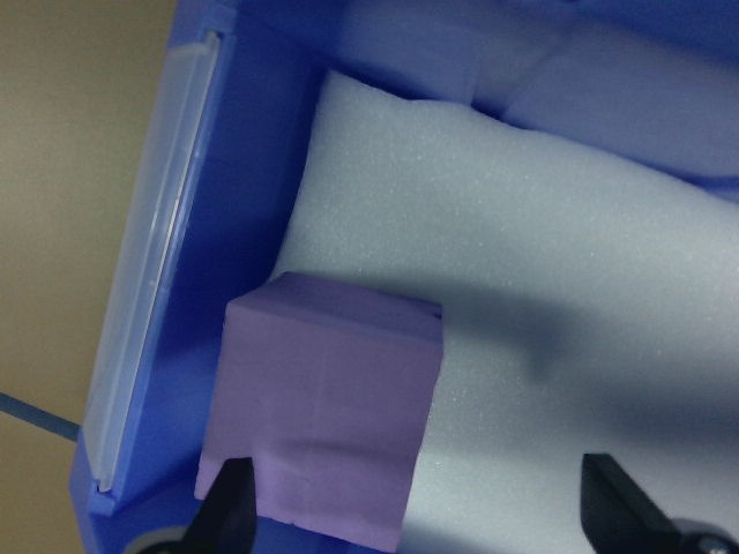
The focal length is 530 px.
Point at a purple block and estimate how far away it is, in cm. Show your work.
Pixel: (329, 364)
Opposite edges: (217, 382), (422, 430)
Apparent size = sqrt((422 - 217)^2 + (430 - 382)^2) = 211 px
Physical size ≈ 5.8 cm
Distance = focal length * physical size / apparent size = 530 * 5.8 / 211 = 14.6 cm
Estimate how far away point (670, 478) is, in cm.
19.7
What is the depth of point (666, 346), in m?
0.191
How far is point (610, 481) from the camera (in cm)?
12.4
